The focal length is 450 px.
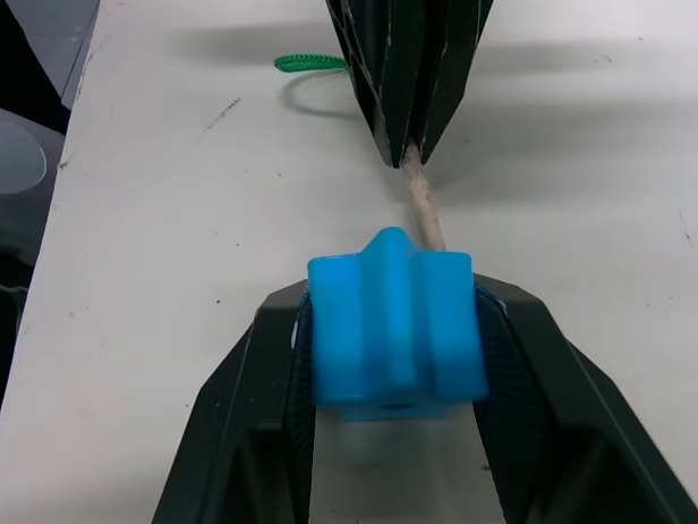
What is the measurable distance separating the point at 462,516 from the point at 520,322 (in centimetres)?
4.3

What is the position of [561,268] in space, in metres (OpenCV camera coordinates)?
(0.053, 0.002, 0.111)

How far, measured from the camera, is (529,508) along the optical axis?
0.219 feet

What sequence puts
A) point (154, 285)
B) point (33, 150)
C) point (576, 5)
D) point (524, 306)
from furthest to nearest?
point (33, 150), point (576, 5), point (154, 285), point (524, 306)

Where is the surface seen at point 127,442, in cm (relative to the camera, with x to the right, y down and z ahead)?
(-4.5, 3.7, 8.9)

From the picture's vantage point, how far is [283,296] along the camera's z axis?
0.084m

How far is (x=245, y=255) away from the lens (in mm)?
108

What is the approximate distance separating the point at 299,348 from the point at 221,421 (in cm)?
1.7

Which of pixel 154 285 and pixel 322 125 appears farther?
pixel 322 125

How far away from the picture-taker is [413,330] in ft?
0.243

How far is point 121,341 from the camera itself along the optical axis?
0.322ft

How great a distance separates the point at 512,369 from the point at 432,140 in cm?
5.7

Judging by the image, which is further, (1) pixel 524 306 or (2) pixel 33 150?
(2) pixel 33 150

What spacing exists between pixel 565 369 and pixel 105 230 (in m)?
0.106

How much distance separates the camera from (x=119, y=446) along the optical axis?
8.9cm

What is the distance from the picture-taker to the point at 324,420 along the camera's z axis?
0.305 ft

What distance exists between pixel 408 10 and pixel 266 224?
58mm

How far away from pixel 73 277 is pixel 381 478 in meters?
0.084

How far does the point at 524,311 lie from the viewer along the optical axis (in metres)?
0.073

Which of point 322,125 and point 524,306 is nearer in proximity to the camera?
point 524,306

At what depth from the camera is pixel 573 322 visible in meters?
0.105

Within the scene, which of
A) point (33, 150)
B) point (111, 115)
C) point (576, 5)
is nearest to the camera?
point (111, 115)

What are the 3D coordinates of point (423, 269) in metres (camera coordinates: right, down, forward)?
(0.014, 0.001, 0.082)
